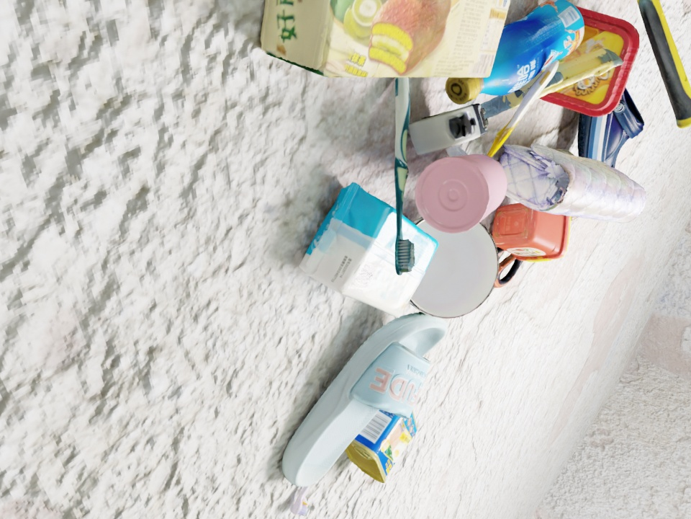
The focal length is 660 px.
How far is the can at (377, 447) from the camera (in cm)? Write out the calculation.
Edge pixels: (412, 413), (371, 477)
Actual span parallel to the image plane: about 9.7 cm
Apparent span = sqrt((412 - 371)^2 + (477 - 413)^2) = 76 px
Distance from the camera = focal length * actual span / apparent span = 660 * 9.7 / 76 = 84.2 cm
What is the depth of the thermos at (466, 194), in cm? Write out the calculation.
Edge pixels: (414, 191), (506, 191)
Actual span parallel to the image plane: about 9.1 cm
Apparent span = 506 - 414 = 92 px
Distance from the camera = focal length * actual span / apparent span = 660 * 9.1 / 92 = 65.3 cm
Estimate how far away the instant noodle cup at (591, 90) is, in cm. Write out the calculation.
Edge pixels: (614, 17), (576, 112)
Actual span parallel to the image plane: about 13.0 cm
Apparent span = sqrt((614 - 576)^2 + (112 - 17)^2) = 102 px
Distance from the camera = focal length * actual span / apparent span = 660 * 13.0 / 102 = 84.1 cm
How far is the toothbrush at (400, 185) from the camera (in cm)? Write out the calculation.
Edge pixels: (405, 78), (404, 273)
Actual span parallel to the image plane: about 16.9 cm
Apparent span = sqrt((405 - 404)^2 + (273 - 78)^2) = 195 px
Distance from the camera = focal length * actual span / apparent span = 660 * 16.9 / 195 = 57.2 cm
